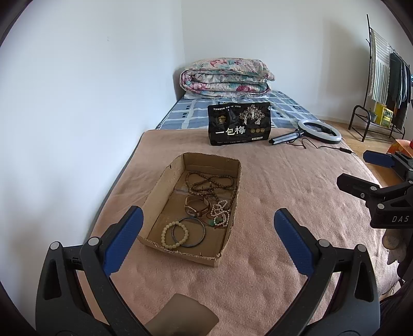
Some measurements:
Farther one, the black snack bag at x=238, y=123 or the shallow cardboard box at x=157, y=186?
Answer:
black snack bag
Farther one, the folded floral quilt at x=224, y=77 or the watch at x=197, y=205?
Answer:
folded floral quilt
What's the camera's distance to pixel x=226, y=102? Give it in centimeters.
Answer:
109.1
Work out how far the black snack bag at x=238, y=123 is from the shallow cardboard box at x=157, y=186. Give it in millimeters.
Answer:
362
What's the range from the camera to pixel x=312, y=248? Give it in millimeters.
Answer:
62
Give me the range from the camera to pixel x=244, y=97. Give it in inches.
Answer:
46.1
